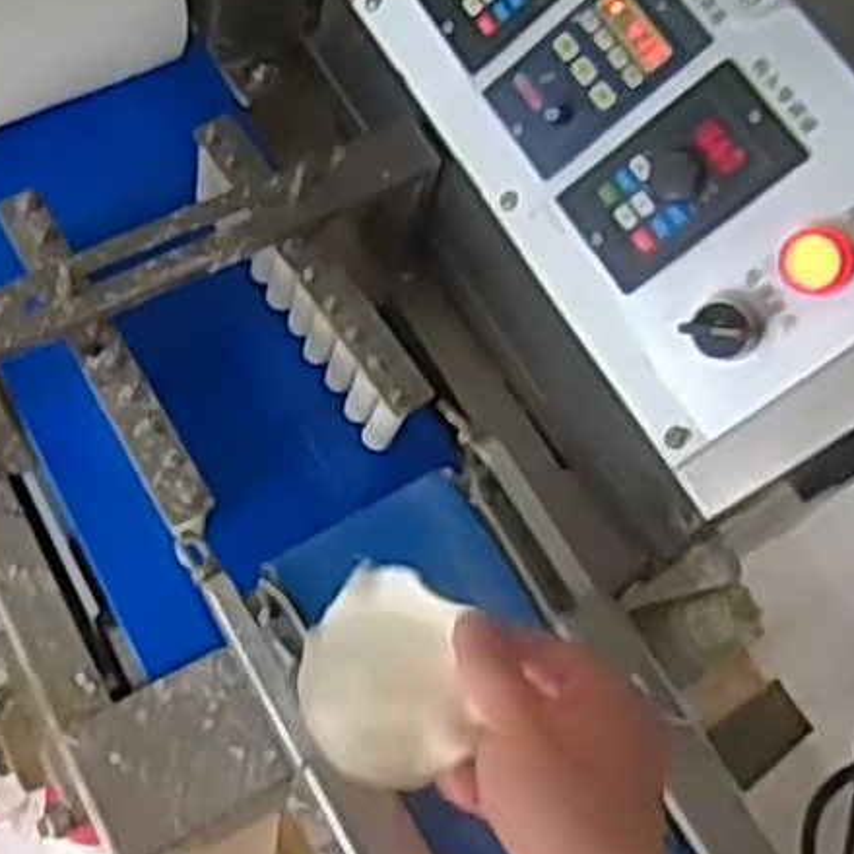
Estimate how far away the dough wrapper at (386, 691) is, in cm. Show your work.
Edges: (386, 565), (386, 790)
True size ~ 9.7 cm
Size in the image = 790 - 565 = 225 px
Focal length ~ 1330 px
Distance from the camera = focal length * true size / size in the image = 1330 * 9.7 / 225 = 57.3 cm
